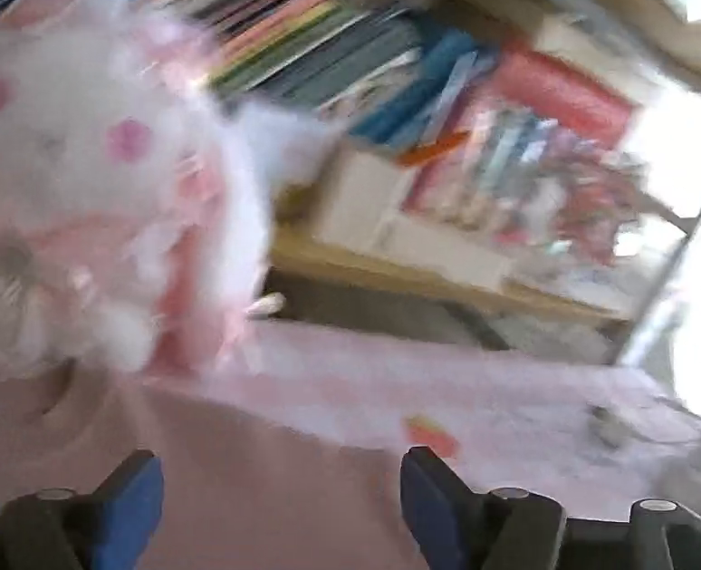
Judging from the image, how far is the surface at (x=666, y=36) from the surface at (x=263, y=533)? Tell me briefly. Straight line: 53.8 centimeters.
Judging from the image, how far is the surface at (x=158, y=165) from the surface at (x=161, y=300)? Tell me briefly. Straight line: 6.6 centimeters.
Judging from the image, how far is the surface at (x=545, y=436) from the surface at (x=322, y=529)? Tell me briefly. Straight line: 23.5 centimeters.
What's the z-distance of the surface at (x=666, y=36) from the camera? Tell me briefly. Somewhere near 54.2 centimeters.
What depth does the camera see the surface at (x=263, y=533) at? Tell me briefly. 27.3 centimeters.
